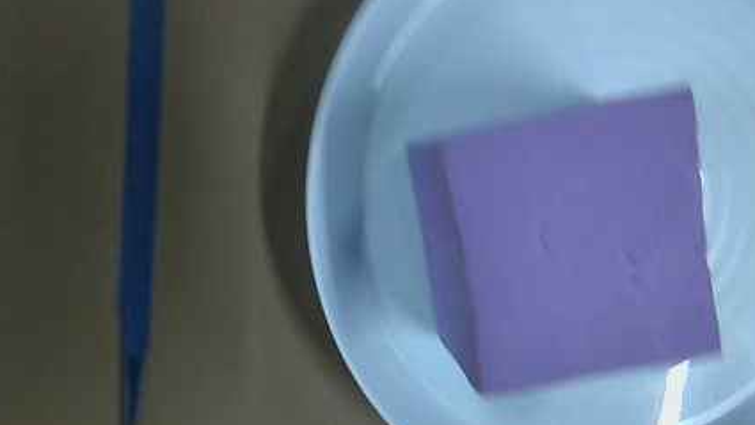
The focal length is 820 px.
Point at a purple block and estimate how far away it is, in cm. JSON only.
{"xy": [572, 232], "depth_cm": 20.0}
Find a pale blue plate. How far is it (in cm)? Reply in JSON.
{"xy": [379, 84], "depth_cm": 24.8}
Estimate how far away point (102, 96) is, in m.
0.24
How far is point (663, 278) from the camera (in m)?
0.20
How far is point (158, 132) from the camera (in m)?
0.25
